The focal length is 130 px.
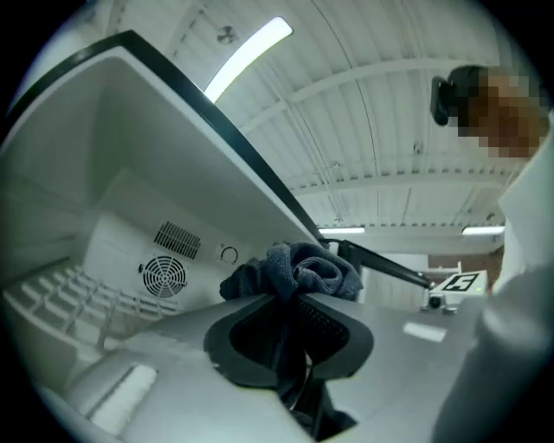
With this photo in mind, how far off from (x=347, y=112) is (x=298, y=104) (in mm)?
580

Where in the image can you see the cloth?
(294,268)

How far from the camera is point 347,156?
166.1 centimetres

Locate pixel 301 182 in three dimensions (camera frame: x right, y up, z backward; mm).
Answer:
(402, 841, -2518)

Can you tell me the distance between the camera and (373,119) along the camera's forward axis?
1060 mm

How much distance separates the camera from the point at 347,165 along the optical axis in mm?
1802

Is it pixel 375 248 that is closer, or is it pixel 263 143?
pixel 263 143

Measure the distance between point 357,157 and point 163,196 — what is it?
7.038 feet

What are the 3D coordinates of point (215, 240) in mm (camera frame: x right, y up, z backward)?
(-152, -35, -285)

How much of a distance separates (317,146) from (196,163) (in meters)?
1.991

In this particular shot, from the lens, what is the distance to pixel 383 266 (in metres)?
0.238

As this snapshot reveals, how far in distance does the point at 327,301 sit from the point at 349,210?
2.958 metres

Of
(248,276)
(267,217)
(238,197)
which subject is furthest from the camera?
(267,217)

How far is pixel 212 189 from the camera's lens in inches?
5.67

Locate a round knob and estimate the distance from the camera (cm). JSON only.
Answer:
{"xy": [228, 255], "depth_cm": 30.7}

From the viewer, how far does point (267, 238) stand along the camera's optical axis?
9.88 inches

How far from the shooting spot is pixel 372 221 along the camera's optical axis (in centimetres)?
266.0

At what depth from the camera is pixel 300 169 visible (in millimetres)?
2205

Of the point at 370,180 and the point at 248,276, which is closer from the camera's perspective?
the point at 248,276

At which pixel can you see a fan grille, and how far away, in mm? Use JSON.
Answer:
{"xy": [163, 275], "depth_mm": 185}
